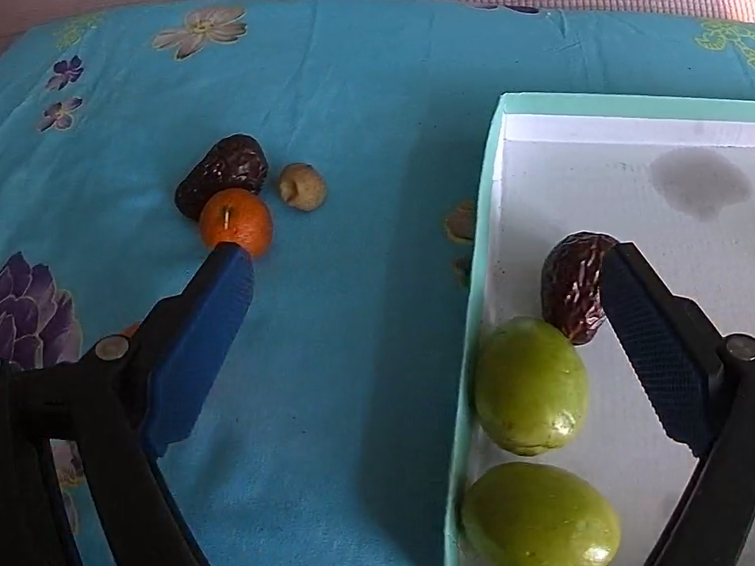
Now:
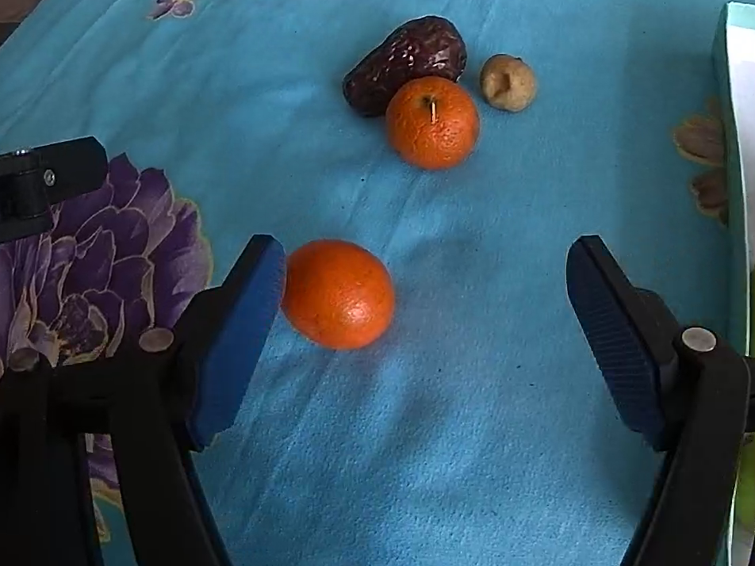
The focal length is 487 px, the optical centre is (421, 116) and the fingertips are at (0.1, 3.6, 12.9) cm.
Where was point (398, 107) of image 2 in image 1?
[206, 215]
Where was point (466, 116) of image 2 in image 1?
[256, 220]
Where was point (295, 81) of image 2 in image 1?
[145, 189]
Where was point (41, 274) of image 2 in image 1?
out of view
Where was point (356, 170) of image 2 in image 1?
[185, 264]
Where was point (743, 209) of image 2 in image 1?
[469, 292]
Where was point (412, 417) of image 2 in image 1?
[218, 454]
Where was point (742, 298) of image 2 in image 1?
[466, 369]
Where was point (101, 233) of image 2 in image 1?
[5, 317]
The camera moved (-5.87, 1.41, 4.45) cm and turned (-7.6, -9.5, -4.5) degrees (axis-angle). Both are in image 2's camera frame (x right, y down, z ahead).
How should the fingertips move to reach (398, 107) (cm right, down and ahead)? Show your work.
Match in image 1: (206, 215)
Lens distortion: too large to triangulate
Depth by eye: about 18.3 cm
Right of the camera = (x - centre x) * depth / focal length = (398 - 421) * 18.3 / 487 = -0.9 cm
Down from the camera = (y - centre y) * depth / focal length = (107 - 116) * 18.3 / 487 = -0.3 cm
From the fingertips = (right, down, depth) - fingertips = (-0.9, -0.3, 18.3) - (0.1, 3.6, 12.9) = (-1.0, -3.9, 5.4) cm
Between the fingers? no
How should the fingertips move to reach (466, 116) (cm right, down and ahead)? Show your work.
Match in image 1: (256, 220)
Lens distortion: too large to triangulate
Depth by eye: about 17.9 cm
Right of the camera = (x - centre x) * depth / focal length = (466 - 421) * 17.9 / 487 = 1.7 cm
Down from the camera = (y - centre y) * depth / focal length = (116 - 116) * 17.9 / 487 = 0.0 cm
From the fingertips = (right, down, depth) - fingertips = (1.7, 0.0, 17.9) - (0.1, 3.6, 12.9) = (1.6, -3.6, 5.0) cm
Between the fingers? no
